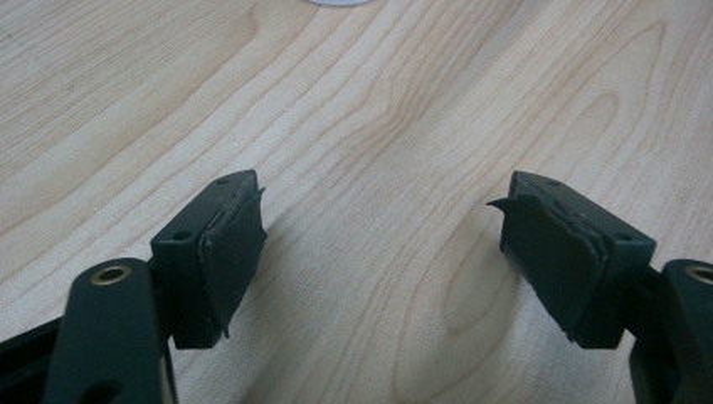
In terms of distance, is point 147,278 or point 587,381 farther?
point 587,381

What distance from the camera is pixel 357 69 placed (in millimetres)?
133

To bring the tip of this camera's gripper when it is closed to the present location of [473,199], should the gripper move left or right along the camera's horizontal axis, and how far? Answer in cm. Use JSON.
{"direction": "right", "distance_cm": 2.6}

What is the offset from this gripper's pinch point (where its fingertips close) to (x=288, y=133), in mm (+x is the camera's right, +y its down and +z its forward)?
(-32, -25, 9)

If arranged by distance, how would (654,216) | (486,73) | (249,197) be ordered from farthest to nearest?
(486,73) → (654,216) → (249,197)

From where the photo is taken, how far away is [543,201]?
7.8 cm

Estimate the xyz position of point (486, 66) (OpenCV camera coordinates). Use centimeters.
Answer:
(4.8, -5.0, 13.5)

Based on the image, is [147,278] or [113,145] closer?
[147,278]

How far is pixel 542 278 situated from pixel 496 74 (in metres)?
0.084

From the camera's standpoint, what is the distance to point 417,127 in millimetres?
122

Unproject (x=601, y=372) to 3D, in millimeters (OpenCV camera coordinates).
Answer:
(61, 43, 90)

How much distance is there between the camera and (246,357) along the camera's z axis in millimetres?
92

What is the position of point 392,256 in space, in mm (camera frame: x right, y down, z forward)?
(10, 15, 103)

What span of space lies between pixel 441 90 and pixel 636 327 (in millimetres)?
92

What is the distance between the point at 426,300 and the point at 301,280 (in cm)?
3.4

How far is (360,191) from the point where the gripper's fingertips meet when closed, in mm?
10

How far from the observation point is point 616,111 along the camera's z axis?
127 mm

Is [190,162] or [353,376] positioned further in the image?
[190,162]

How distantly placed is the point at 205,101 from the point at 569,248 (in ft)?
0.385

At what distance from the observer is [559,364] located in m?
0.091

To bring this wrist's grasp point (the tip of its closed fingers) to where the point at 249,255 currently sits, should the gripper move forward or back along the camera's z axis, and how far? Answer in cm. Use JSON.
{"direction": "back", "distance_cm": 2.6}

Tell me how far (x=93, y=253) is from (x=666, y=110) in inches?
7.53

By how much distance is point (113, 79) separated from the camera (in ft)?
0.427

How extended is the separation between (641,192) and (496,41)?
2.91 inches

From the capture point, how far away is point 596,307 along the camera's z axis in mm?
67

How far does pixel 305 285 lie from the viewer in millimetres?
100

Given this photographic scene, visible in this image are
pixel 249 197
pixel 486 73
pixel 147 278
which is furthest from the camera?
pixel 486 73
